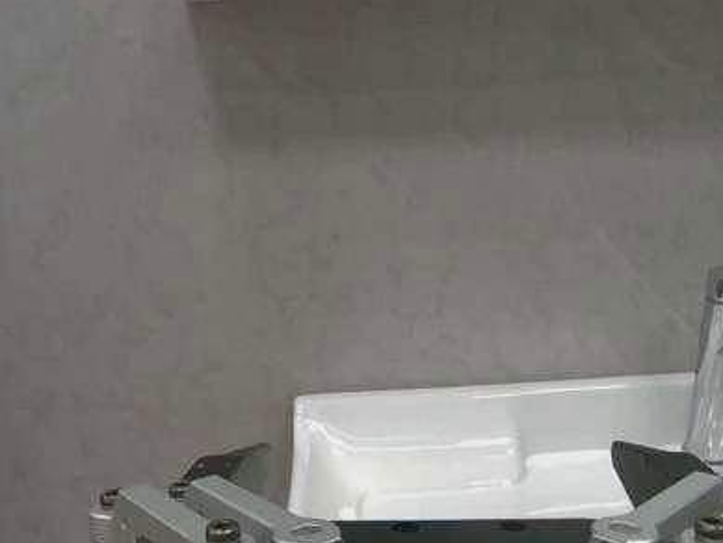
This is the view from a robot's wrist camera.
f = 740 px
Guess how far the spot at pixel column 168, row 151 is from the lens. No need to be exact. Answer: Depth: 67 centimeters.
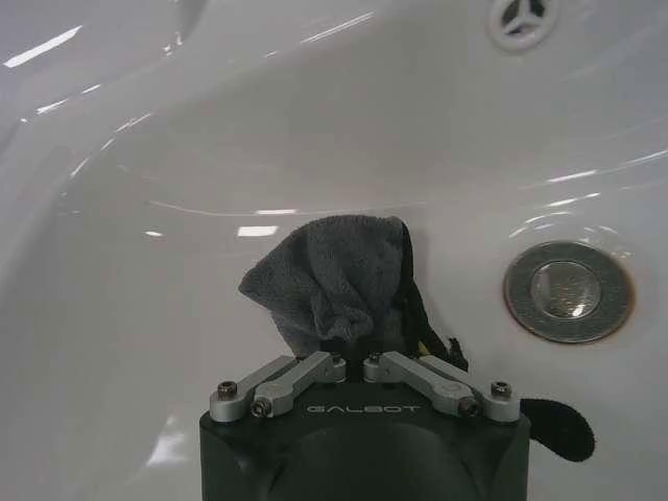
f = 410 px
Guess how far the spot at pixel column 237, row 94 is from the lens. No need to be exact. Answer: Depth: 24 centimeters.
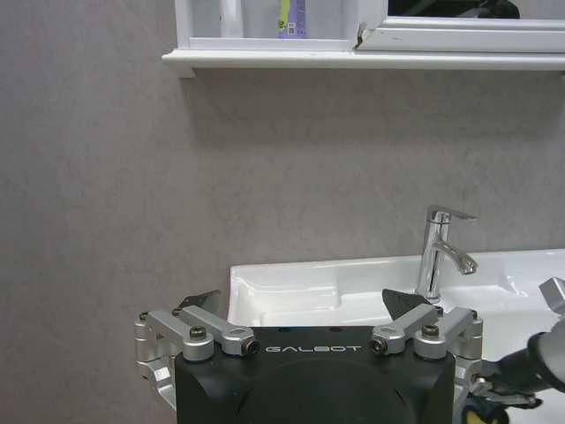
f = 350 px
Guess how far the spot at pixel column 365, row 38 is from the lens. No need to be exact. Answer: Depth: 54 centimeters.
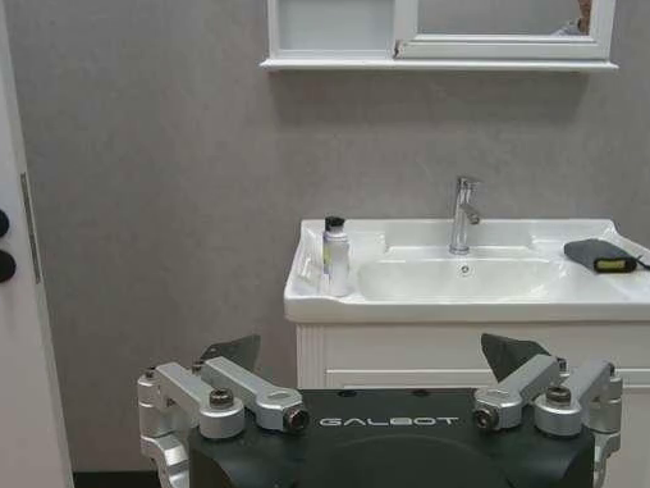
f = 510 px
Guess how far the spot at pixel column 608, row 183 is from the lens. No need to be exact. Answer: Depth: 126 centimeters.
